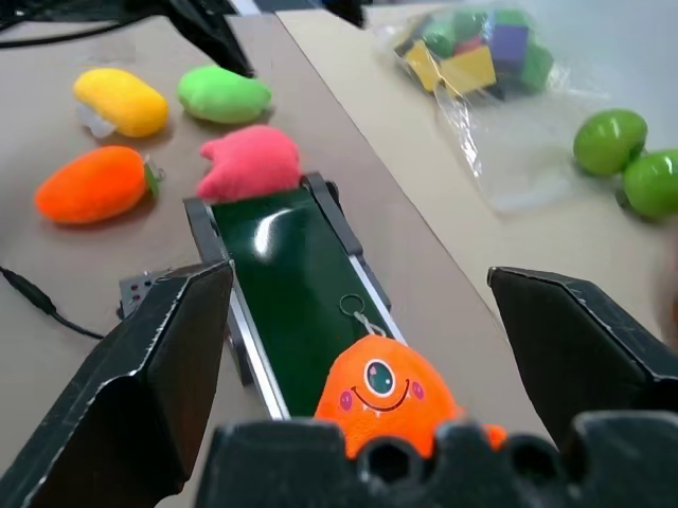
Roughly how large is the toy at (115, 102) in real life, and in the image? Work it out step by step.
Real span ≈ 8.7 cm
Edge pixels: (79, 102), (165, 102)
Span in pixels = 165 - 79 = 86 px
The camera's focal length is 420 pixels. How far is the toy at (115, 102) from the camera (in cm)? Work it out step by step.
Depth = focal length × real span / span in pixels = 420 × 8.7 / 86 = 42.5 cm
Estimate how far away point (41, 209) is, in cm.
34.6
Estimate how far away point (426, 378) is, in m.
0.22
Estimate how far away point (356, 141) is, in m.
0.50
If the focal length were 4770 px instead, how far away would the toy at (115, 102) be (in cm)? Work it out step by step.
Depth = focal length × real span / span in pixels = 4770 × 8.7 / 86 = 482.5 cm
